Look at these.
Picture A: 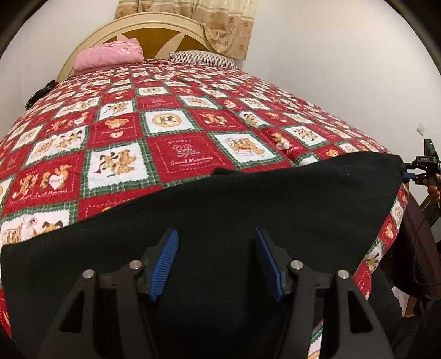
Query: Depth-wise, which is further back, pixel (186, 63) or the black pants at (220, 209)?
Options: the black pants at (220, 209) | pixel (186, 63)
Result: pixel (186, 63)
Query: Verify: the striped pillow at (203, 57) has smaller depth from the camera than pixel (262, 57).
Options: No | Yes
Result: Yes
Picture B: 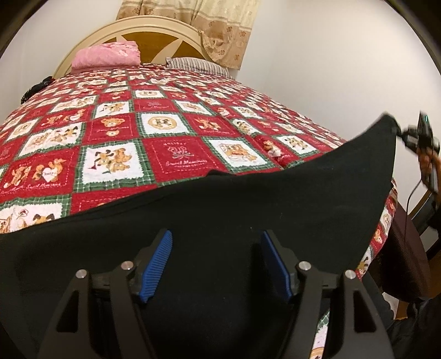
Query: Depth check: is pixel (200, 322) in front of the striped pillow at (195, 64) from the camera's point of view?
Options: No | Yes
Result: Yes
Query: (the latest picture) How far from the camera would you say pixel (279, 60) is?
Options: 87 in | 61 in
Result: 61 in
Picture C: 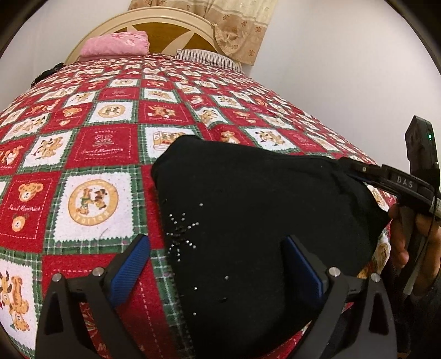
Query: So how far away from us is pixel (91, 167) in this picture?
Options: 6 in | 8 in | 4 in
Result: 6 in
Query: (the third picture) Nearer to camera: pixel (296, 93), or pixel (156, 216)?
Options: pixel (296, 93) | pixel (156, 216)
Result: pixel (156, 216)
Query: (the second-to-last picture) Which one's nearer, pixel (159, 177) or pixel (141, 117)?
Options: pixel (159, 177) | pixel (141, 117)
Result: pixel (159, 177)
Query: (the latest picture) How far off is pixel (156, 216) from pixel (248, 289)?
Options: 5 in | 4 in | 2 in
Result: 4 in
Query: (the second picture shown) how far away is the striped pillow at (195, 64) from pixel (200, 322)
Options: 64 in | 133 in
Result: 64 in
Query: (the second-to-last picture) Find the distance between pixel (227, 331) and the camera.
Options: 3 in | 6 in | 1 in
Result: 3 in
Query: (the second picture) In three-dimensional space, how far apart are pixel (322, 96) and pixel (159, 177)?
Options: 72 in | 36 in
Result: 72 in
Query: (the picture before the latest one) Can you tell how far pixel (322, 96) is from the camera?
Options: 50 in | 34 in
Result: 50 in
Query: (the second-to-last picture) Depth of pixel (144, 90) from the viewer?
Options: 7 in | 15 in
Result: 15 in
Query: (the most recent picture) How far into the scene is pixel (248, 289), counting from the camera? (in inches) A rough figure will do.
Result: 3 in
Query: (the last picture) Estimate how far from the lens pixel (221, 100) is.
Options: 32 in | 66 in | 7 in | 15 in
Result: 15 in
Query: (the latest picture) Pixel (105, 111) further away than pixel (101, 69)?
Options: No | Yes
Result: No
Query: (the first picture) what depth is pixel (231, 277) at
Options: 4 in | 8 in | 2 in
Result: 4 in
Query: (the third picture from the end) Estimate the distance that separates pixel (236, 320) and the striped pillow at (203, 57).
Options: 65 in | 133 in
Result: 65 in
